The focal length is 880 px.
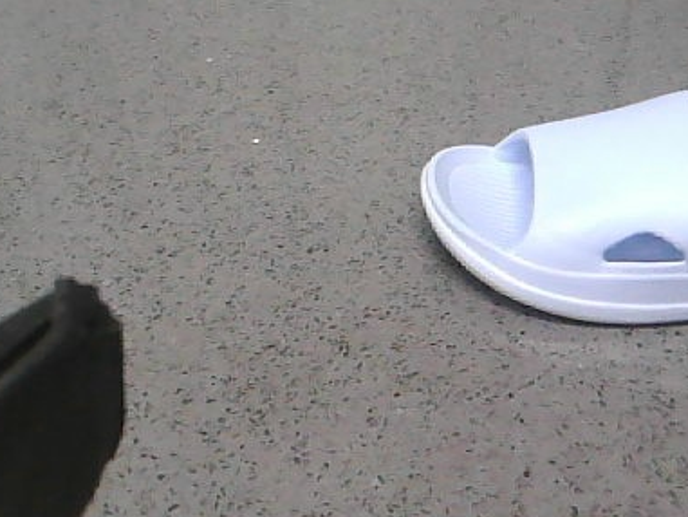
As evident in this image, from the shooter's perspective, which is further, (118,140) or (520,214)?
(118,140)

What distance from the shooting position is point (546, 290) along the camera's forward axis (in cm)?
34.5

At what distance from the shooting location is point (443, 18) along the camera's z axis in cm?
58.5

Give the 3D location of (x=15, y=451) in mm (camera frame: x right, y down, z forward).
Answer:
(-28, 16, 83)

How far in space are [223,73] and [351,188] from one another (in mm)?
149

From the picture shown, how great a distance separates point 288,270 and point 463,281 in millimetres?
76

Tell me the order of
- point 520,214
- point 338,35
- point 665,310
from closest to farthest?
1. point 665,310
2. point 520,214
3. point 338,35

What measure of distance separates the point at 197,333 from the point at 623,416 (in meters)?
0.165

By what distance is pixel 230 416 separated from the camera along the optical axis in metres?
0.328

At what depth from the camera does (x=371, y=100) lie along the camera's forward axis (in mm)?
502

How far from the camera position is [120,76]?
1.767ft

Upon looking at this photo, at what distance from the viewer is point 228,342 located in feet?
1.171

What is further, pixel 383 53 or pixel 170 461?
pixel 383 53

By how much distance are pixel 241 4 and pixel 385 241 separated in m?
0.289

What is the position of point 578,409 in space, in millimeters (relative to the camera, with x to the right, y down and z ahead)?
(84, 54, 318)

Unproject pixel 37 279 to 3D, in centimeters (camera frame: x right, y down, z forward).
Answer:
(-12.8, 0.8, 39.5)

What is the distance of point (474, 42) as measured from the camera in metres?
0.553

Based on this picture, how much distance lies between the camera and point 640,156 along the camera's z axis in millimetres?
348

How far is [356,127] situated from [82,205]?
0.144 meters

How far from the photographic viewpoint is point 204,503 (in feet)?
0.988

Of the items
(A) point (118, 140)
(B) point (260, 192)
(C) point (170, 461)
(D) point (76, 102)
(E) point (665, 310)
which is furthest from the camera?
(D) point (76, 102)

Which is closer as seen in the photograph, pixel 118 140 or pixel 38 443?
pixel 38 443

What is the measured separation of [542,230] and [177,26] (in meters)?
0.342
